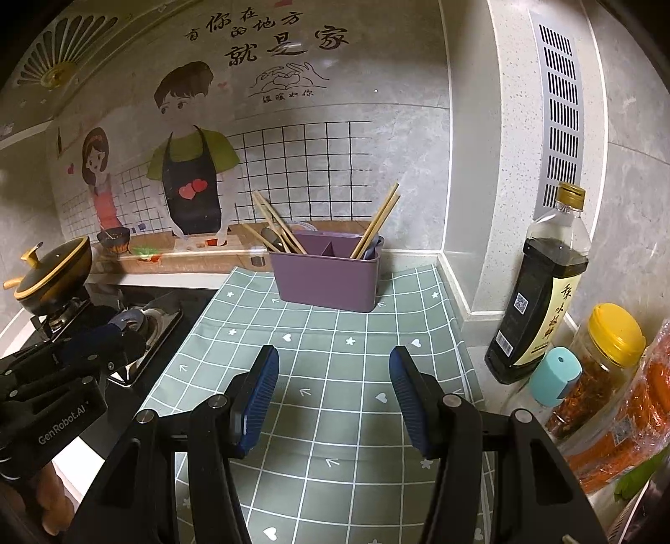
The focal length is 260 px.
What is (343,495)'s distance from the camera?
0.19m

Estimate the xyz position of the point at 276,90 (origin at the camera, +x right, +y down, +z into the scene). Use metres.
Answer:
(-0.103, -0.350, 0.360)

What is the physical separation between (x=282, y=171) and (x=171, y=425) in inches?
18.42

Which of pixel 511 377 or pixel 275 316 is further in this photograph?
pixel 275 316

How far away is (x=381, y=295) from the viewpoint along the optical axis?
472mm

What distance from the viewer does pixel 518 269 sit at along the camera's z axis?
0.938ft

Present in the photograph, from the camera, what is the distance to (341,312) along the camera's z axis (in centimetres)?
44.2

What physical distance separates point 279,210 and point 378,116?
26.4 cm

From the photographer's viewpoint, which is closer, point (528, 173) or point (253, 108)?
point (528, 173)

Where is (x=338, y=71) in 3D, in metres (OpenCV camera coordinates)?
(0.008, -0.366, 0.332)

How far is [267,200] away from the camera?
48.5cm

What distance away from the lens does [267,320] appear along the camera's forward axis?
0.43m

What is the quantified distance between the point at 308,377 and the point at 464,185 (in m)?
0.37

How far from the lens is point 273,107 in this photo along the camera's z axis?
0.38 m

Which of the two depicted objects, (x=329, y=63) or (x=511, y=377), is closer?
(x=511, y=377)

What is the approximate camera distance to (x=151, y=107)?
372mm

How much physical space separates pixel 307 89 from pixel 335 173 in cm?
16.9

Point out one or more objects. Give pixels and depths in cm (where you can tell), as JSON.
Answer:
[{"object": "small teal container", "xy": [555, 377]}, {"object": "dark sauce bottle", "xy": [540, 293], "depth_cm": 20.7}, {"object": "orange bag", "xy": [628, 419]}, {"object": "yellow-lidded jar", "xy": [603, 356]}]
